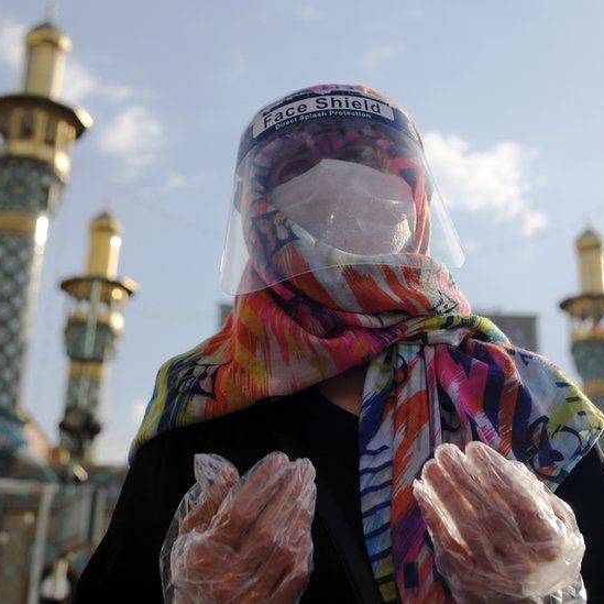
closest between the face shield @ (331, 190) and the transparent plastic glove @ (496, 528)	transparent plastic glove
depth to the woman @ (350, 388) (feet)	5
